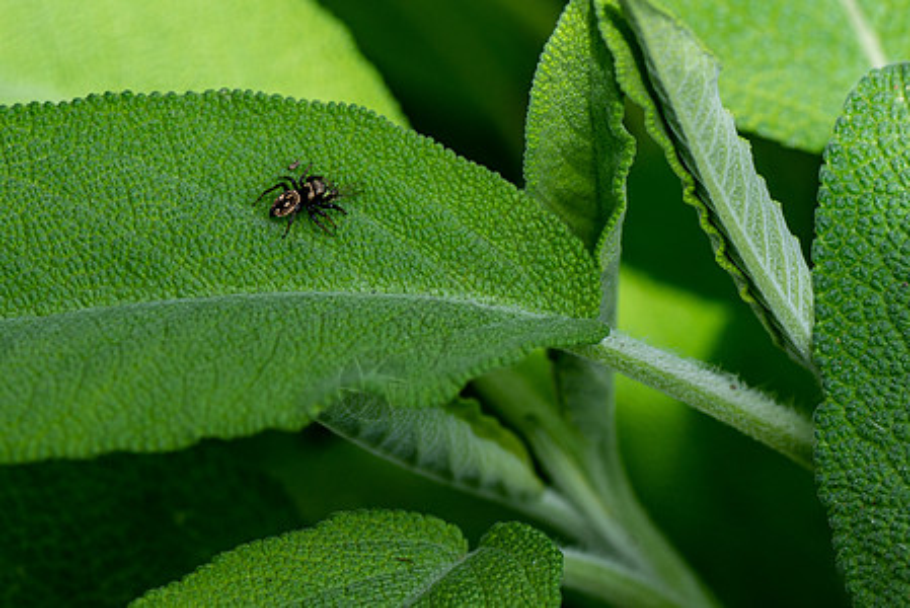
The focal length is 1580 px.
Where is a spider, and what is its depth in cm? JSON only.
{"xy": [305, 199], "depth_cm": 11.5}
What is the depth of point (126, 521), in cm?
14.4
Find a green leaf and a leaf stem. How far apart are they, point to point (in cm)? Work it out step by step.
Green leaf: at (440, 444), depth: about 12.7 cm
Leaf stem: at (708, 394), depth: about 11.9 cm
Difference in the image plane: about 2.1 cm
Depth difference = 12.7 - 11.9 = 0.8 cm
Distance = sqrt(difference in the image plane^2 + depth difference^2) = sqrt(2.1^2 + 0.8^2) = 2.2 cm
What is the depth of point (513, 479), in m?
0.137
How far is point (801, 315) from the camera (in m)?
0.118
